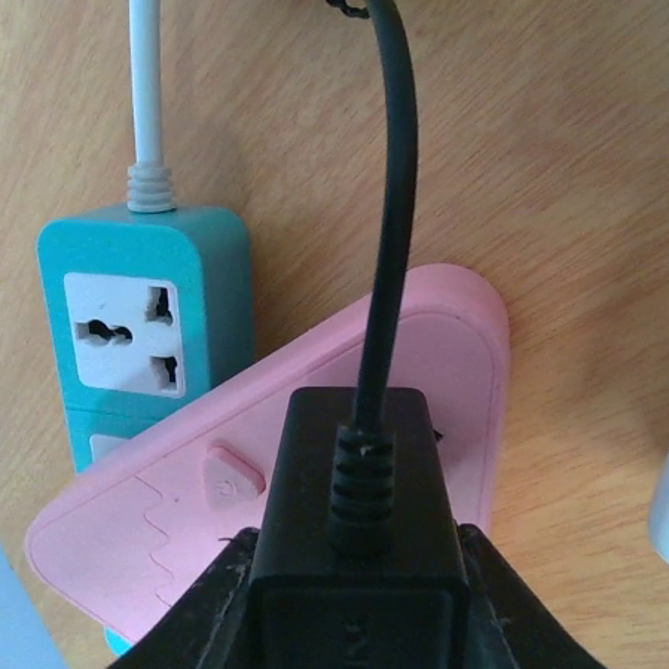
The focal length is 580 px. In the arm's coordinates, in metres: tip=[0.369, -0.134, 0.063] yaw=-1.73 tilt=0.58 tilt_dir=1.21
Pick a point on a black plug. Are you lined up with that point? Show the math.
Black plug: pixel (356, 632)
Spot straight below the gripper: (442, 476)
Gap right in the picture ≈ 0.014 m, ignoring height (the point only appears left of the landing spot because of the viewpoint)
Gap up in the picture ≈ 0.009 m, ignoring height (the point only appears below the landing spot because of the viewpoint)
Picture right, in the arm's axes = (cos(yaw), sin(yaw)) = (cos(-1.73), sin(-1.73)) = (-0.159, -0.987)
Picture up, in the arm's axes = (-sin(yaw), cos(yaw)) = (0.987, -0.159)
Move = gap right * picture right + gap up * picture up = 0.014 * (-0.159, -0.987) + 0.009 * (0.987, -0.159) = (0.007, -0.015) m
New position = tip + move = (0.369, -0.134) + (0.007, -0.015) = (0.376, -0.149) m
Distance to move = sqrt(0.007^2 + (-0.015)^2) = 0.017 m
Lined up (within 0.02 m)? 0.017 < 0.02, so yes
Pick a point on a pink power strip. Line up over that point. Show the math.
Pink power strip: pixel (121, 543)
Spot straight below the gripper: (442, 476)
Gap right in the picture ≈ -0.071 m
Gap up in the picture ≈ -0.029 m
Picture right, in the arm's axes = (cos(yaw), sin(yaw)) = (cos(-1.73), sin(-1.73)) = (-0.159, -0.987)
Picture up, in the arm's axes = (-sin(yaw), cos(yaw)) = (0.987, -0.159)
Move = gap right * picture right + gap up * picture up = -0.071 * (-0.159, -0.987) + (-0.029) * (0.987, -0.159) = (-0.017, 0.075) m
New position = tip + move = (0.369, -0.134) + (-0.017, 0.075) = (0.352, -0.059) m
Distance to move = sqrt((-0.017)^2 + 0.075^2) = 0.077 m
Already lined up (within 0.02 m)? 0.077 >= 0.02, so no
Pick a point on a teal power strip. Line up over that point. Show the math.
Teal power strip: pixel (147, 290)
Spot straight below the gripper: (442, 476)
Gap right in the picture ≈ -0.076 m
Gap up in the picture ≈ 0.031 m
Picture right, in the arm's axes = (cos(yaw), sin(yaw)) = (cos(-1.73), sin(-1.73)) = (-0.159, -0.987)
Picture up, in the arm's axes = (-sin(yaw), cos(yaw)) = (0.987, -0.159)
Move = gap right * picture right + gap up * picture up = -0.076 * (-0.159, -0.987) + 0.031 * (0.987, -0.159) = (0.043, 0.070) m
New position = tip + move = (0.369, -0.134) + (0.043, 0.070) = (0.412, -0.064) m
Distance to move = sqrt(0.043^2 + 0.070^2) = 0.082 m
Already lined up (within 0.02 m)? 0.082 >= 0.02, so no
